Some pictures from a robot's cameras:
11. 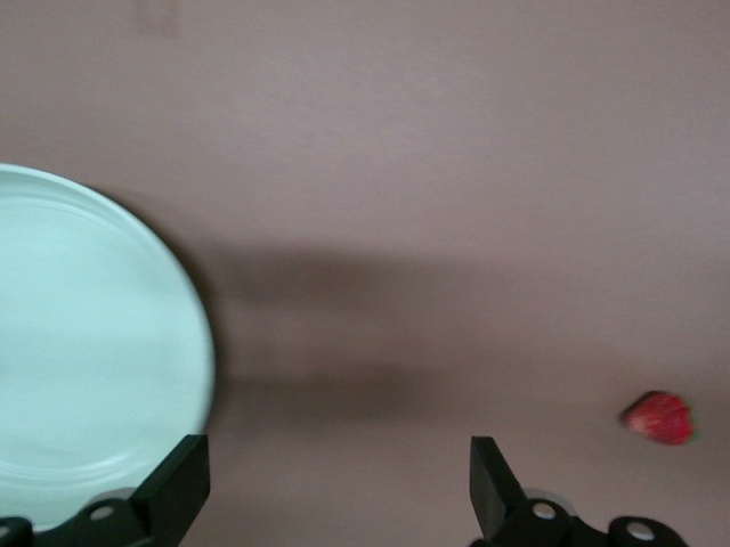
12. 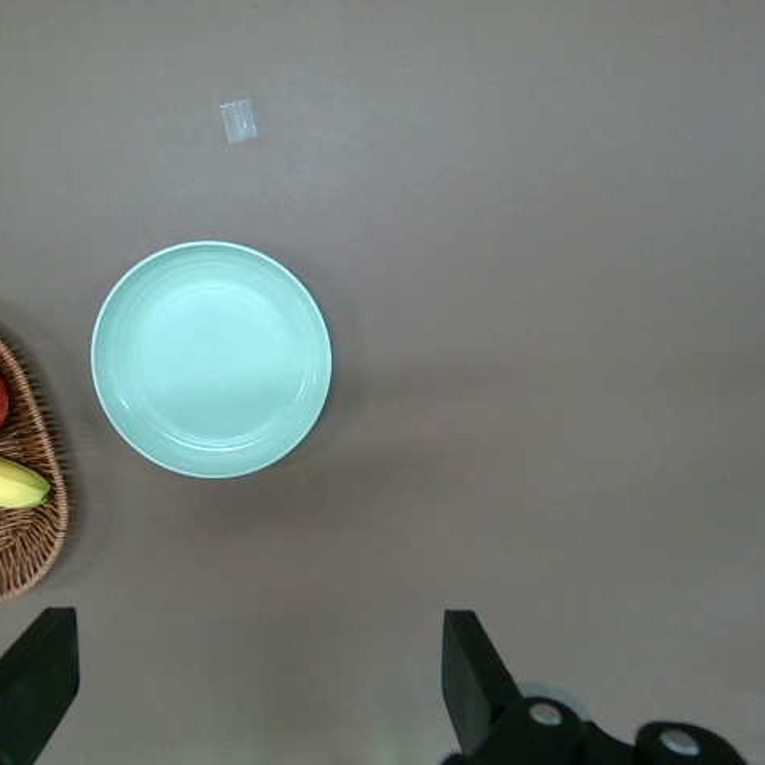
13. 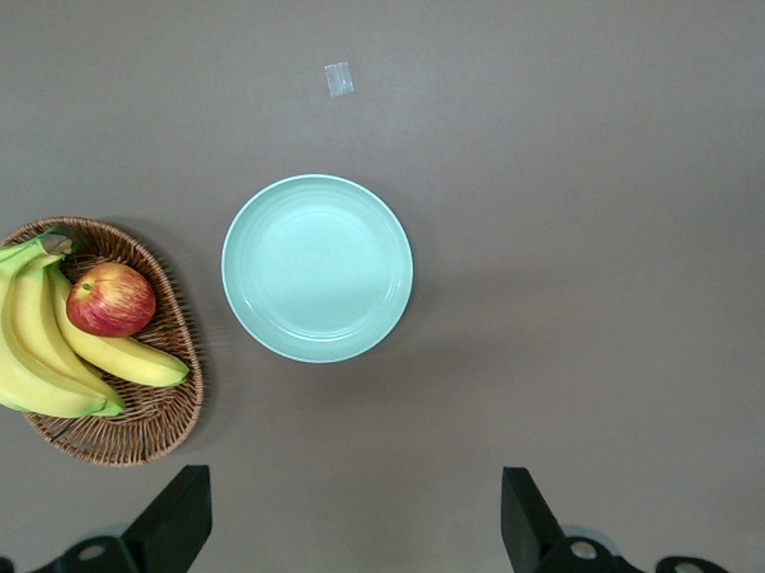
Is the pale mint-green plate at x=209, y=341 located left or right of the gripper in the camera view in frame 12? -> left
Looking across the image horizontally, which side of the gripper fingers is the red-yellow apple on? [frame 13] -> left
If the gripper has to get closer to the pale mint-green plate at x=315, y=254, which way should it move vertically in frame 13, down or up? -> up
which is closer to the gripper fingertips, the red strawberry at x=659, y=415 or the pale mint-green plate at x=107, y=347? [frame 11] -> pale mint-green plate
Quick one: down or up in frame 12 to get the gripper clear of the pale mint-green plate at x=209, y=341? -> down
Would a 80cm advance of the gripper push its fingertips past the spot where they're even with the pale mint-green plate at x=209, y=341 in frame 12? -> yep
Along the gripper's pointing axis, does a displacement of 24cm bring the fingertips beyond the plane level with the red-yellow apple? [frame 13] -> nope
